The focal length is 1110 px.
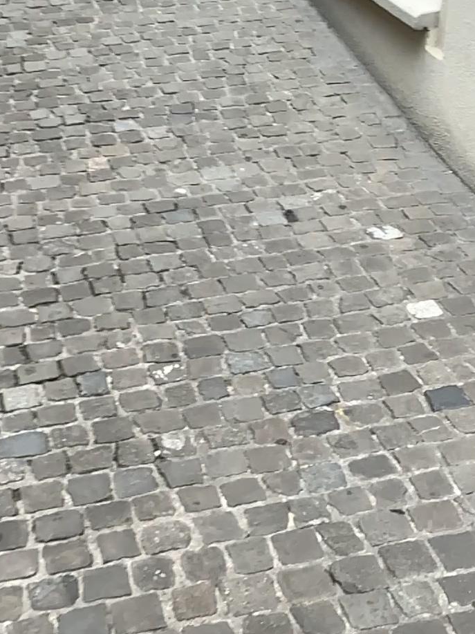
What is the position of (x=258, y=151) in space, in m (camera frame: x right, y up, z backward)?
(0.08, 0.60, -4.03)

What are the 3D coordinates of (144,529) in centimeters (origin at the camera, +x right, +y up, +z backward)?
(-19, -44, -227)

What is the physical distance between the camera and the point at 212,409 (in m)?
2.64

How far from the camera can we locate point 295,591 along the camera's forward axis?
2.11 metres

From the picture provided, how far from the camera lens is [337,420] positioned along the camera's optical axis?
2.58 meters

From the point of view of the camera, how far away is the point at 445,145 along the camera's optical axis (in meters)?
3.94

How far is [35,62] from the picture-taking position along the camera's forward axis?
4.80m

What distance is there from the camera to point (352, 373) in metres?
2.76

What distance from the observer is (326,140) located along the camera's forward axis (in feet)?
13.5

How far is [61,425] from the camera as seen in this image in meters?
2.60

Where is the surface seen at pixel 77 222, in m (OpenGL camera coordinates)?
(-0.52, 0.30, -3.56)

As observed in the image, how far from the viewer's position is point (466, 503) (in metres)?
2.31
